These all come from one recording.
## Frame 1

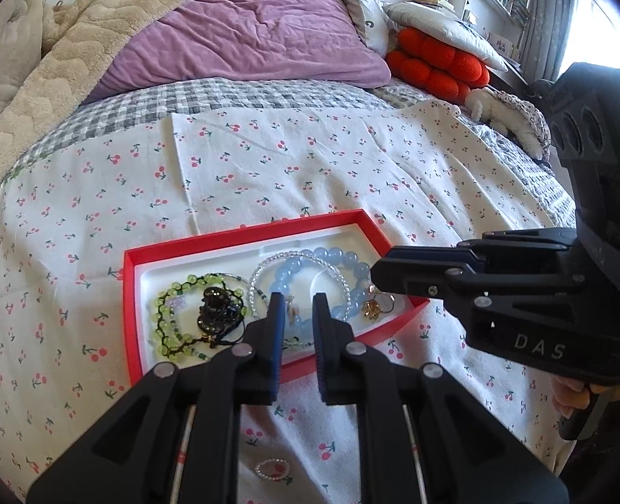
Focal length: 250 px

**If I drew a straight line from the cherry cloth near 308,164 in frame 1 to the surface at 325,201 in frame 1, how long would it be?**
6.4cm.

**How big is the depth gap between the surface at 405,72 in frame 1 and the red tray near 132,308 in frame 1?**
54.7cm.

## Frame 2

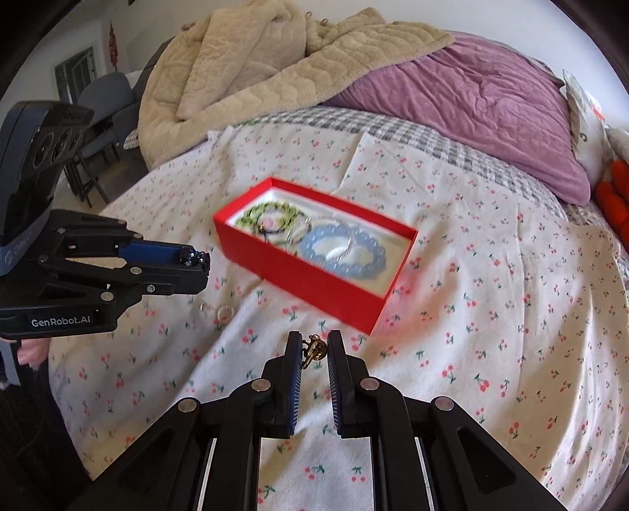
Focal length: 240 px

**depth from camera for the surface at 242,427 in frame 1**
12.6cm.

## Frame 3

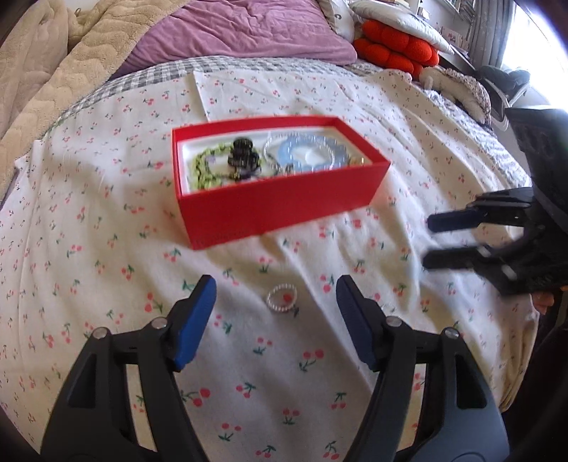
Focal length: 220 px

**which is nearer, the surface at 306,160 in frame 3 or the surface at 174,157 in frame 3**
The surface at 174,157 in frame 3.

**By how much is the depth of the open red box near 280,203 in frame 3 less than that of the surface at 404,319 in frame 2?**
5.4cm.

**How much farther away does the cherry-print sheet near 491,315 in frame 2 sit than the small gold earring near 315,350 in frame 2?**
8.2cm.

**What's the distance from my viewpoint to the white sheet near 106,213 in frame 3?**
14.9cm.

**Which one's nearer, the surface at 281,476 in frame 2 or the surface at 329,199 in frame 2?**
The surface at 281,476 in frame 2.

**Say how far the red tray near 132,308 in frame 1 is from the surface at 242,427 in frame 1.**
9.7cm.

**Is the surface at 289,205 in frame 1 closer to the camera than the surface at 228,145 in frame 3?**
No.

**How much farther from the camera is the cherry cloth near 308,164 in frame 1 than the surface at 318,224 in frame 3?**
10.9cm.

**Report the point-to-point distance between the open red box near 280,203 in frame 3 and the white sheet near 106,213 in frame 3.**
15.1cm.

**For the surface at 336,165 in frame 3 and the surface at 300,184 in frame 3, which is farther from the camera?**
The surface at 336,165 in frame 3.

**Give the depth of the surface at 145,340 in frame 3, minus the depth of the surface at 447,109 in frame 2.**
-36.0cm.

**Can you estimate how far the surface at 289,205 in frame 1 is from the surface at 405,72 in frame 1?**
78.6cm.

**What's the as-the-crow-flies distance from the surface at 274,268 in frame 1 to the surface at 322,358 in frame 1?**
9.1cm.

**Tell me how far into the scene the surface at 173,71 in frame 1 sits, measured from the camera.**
34.4cm.

